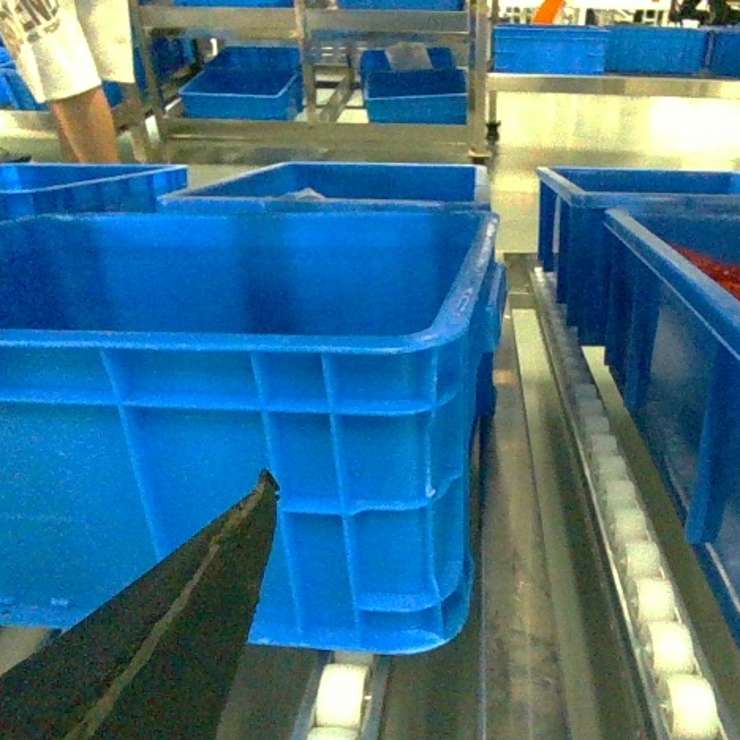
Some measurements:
- Homework: in the wrist camera image, how far above or below the gripper axis is the white roll at pixel (688, 696), in cm? Roughly is fine. Use a full sentence.
- In the gripper frame, the vertical correction needed to align with the white roll at pixel (688, 696) is 20 cm down.
- can u tell if the white roll at pixel (688, 696) is left or right of gripper
Use a full sentence.
- Compared with the jaws, the white roll at pixel (688, 696) is off to the right.
- Along the gripper's pointing direction, would the white roll at pixel (688, 696) lie beyond a 20 cm advance? True or false?
- False.
